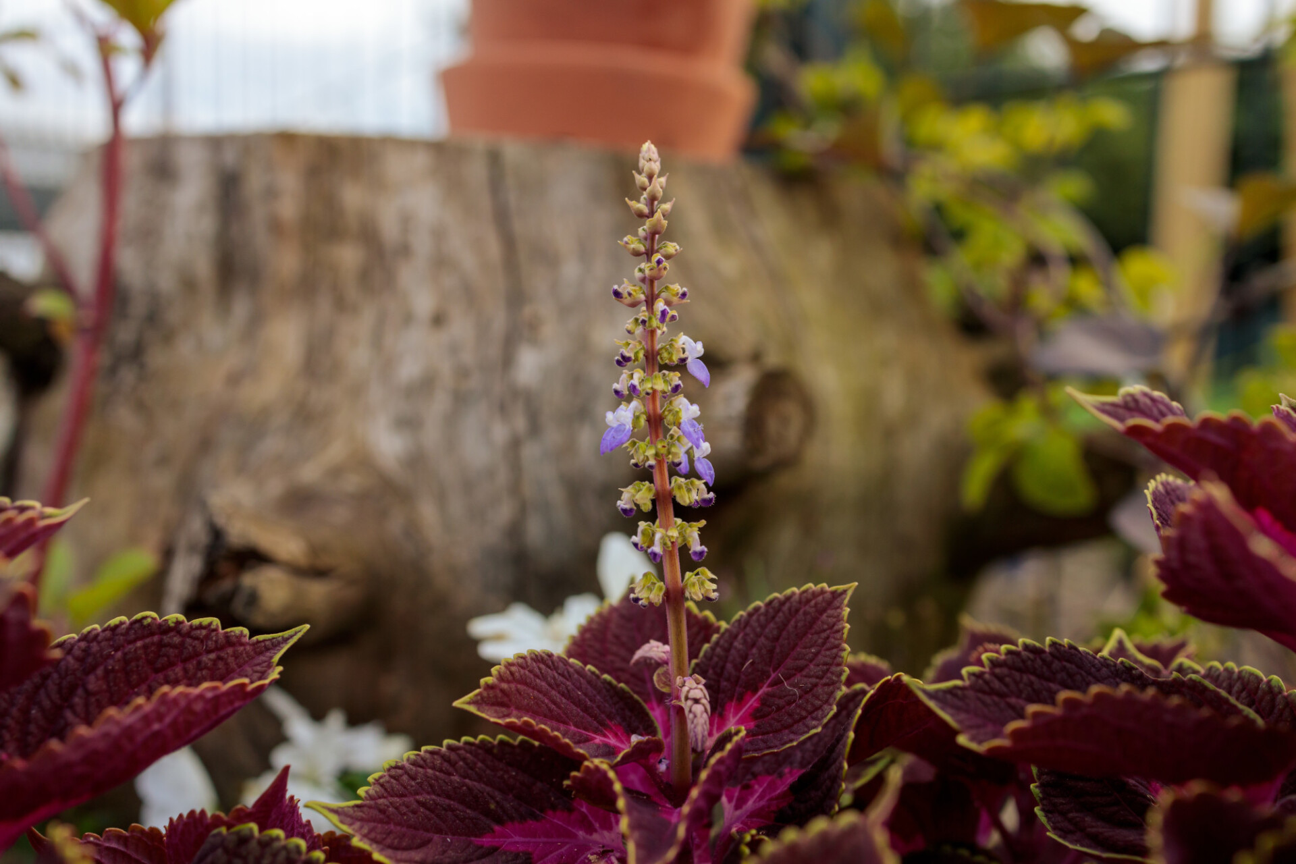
> Estimate, in the real 3D scene, the distance from the spot at (1210, 521) to the flower stalk @ (663, 447). Tell me briefly.
My estimate is 0.101 m.
> Could you check if the spot at (977, 700) is closer to the camera than 0.2 m?
no
> The coleus leaf @ (561, 705) is how far from the thin red stalk @ (670, 559)? Tell me briefly.
0.048 m or so.
> For this image, is the spot at (163, 661) less than 0.6 m away from the camera?
yes
> Say the depth of the coleus leaf @ (561, 705). Tell me briefly.
0.274 m from the camera.
> Straight-line distance, the spot at (163, 661) to the spot at (977, 700)? Tell me briefly.
Roughly 0.165 m in a straight line.
> Guess how far the flower stalk @ (663, 447) is from the lens. Tell me briefly.
The depth is 0.249 m.
> How far is the thin red stalk @ (670, 559) from me, looking through this camera? Tell me briefly.
Roughly 0.250 m.
